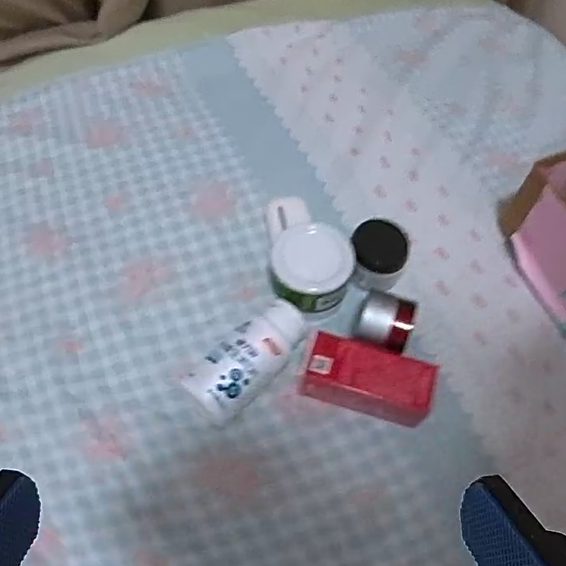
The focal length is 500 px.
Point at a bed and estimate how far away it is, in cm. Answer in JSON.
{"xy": [88, 291], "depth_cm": 44.6}
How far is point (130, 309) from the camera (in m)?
0.439
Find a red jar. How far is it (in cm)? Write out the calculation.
Pixel: (386, 320)
Edges: (357, 311), (413, 330)
Size in pixels = sqrt((413 - 357)^2 + (330 - 311)^2) = 59 px
True size ≈ 4.9 cm
Depth = focal length * true size / size in pixels = 500 * 4.9 / 59 = 41.5 cm
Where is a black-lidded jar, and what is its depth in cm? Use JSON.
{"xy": [381, 252], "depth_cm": 42.7}
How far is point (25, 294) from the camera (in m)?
0.444
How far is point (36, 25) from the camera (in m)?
0.610
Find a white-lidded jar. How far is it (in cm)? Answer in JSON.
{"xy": [309, 264], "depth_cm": 41.1}
